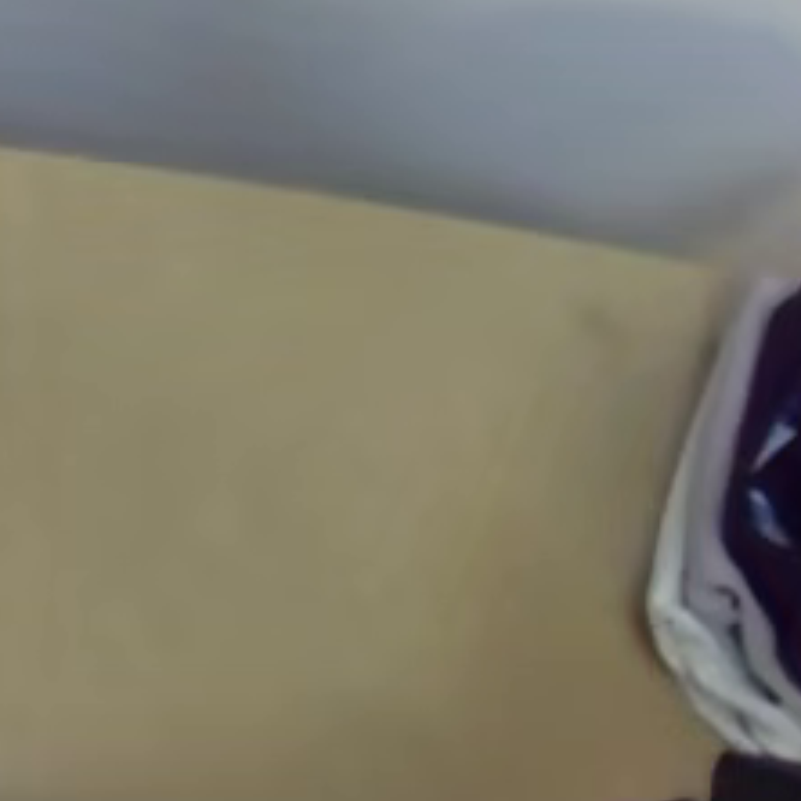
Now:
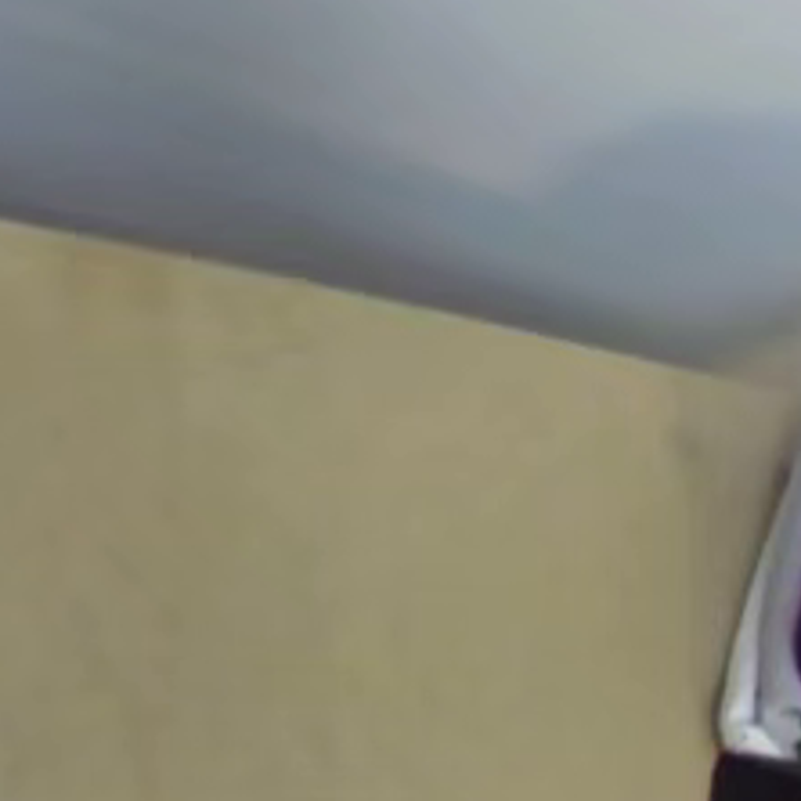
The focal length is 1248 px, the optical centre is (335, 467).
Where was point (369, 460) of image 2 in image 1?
[226, 342]
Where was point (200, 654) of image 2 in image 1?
[38, 548]
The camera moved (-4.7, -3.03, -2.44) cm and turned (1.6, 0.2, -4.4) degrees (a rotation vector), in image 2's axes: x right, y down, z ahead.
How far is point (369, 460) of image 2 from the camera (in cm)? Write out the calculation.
Same point in image 1: (226, 342)
Lens distortion: small
Corrected for the turn = (226, 342) rotated by (-1.6, -0.2, 4.4) degrees = (230, 369)
Disparity in x = 230 - 369 = -139 px
Pixels from centre = 230 - 335 = -105 px
Depth = (focal length × move right - pixels from centre × move ahead) / disparity = (1248 × (-4.7) - (-105) × (-2.44)) / (-139) = (-5865.6 - 256.2) / (-139) = -6121.8 / (-139) = 44.0 cm
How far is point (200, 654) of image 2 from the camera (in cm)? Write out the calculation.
Same point in image 1: (38, 548)
Lens distortion: small
Corrected for the turn = (38, 548) rotated by (-1.6, -0.2, 4.4) degrees = (26, 560)
Disparity in x = 26 - 200 = -174 px
Pixels from centre = 26 - 335 = -309 px
Depth = (focal length × move right - pixels from centre × move ahead) / disparity = (1248 × (-4.7) - (-309) × (-2.44)) / (-174) = (-5865.6 - 753.96) / (-174) = -6619.56 / (-174) = 38.0 cm
